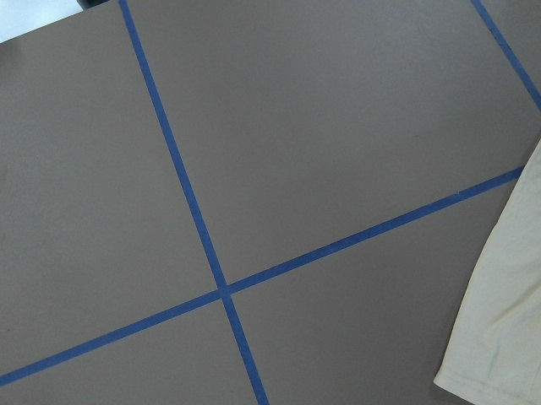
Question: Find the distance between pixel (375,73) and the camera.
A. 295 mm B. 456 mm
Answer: B

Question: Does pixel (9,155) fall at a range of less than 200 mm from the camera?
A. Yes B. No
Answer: B

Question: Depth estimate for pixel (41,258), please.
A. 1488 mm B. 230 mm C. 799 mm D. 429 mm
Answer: D

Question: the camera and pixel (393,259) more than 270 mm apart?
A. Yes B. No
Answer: A

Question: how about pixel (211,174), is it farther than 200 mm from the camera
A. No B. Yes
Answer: B

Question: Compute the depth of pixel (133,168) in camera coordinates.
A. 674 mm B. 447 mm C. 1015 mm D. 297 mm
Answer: B

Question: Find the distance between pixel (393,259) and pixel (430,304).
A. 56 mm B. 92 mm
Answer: A

